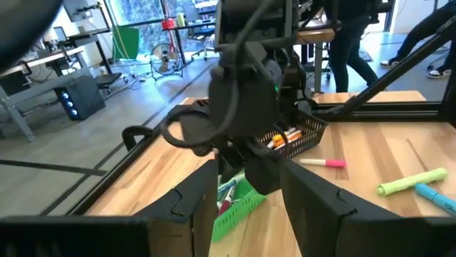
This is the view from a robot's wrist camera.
> Starting from the middle of the photo, should the arm slide left or right to touch the blue marker at pixel (425, 191)?
right
> If the blue marker at pixel (425, 191) slides right in the image, does the sideways gap between it and the pink marker at pixel (336, 163) get smaller?
no
